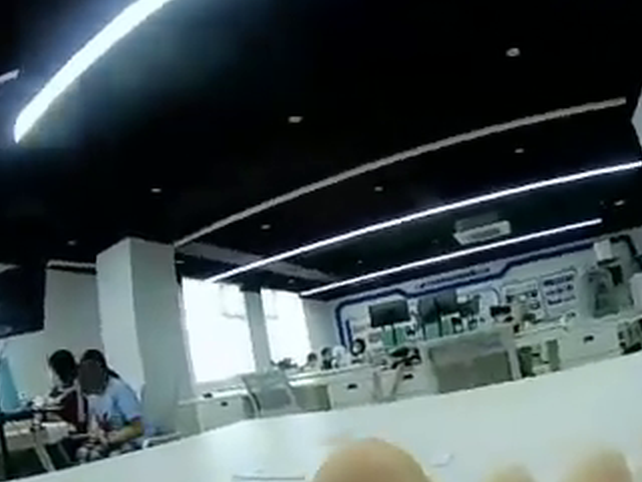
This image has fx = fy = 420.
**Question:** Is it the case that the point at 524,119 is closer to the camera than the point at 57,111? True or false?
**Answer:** False

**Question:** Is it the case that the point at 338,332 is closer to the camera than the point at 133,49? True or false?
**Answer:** False

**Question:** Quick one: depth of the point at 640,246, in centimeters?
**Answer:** 424

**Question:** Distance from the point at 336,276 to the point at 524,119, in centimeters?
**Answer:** 319

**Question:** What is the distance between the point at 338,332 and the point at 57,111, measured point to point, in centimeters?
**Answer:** 440

